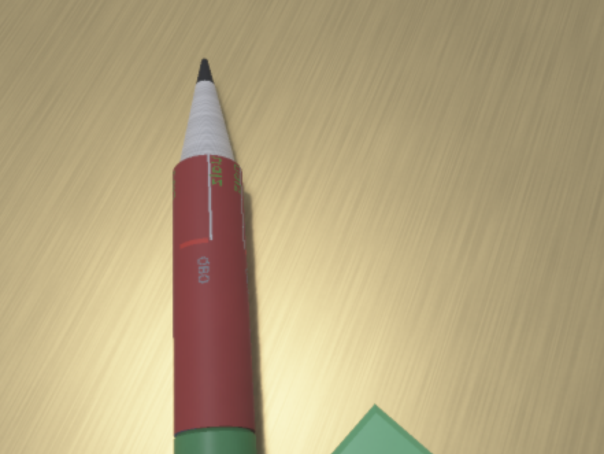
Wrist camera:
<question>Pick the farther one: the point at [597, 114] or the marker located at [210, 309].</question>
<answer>The point at [597, 114].</answer>
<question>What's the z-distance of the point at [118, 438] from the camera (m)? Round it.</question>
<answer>~0.15 m.</answer>
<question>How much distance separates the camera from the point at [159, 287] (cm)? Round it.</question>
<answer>~17 cm.</answer>
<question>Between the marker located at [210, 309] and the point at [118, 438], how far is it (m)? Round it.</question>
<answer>~0.04 m.</answer>
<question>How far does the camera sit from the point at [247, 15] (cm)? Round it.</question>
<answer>~21 cm.</answer>
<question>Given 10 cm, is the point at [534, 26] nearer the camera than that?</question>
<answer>No.</answer>
